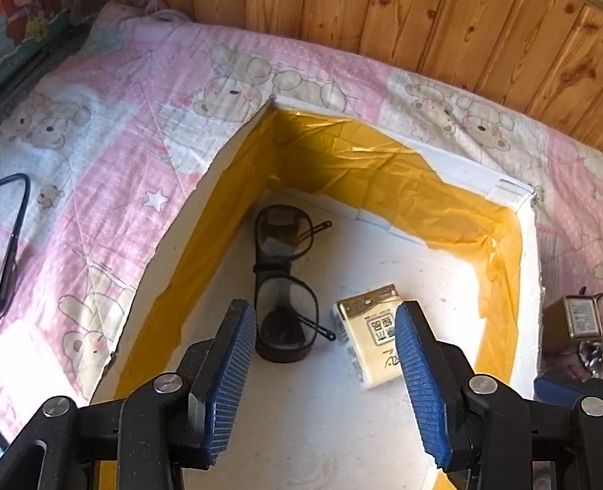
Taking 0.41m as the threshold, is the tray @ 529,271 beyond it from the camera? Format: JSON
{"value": false}
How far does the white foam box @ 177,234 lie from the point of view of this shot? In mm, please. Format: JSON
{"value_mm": 228}
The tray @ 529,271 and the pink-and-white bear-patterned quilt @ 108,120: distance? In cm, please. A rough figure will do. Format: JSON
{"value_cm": 46}
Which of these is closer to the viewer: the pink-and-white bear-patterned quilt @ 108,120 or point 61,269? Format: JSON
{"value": "point 61,269"}
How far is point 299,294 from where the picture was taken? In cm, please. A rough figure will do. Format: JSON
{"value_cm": 32}
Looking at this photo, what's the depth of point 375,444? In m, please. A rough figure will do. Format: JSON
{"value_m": 0.27}
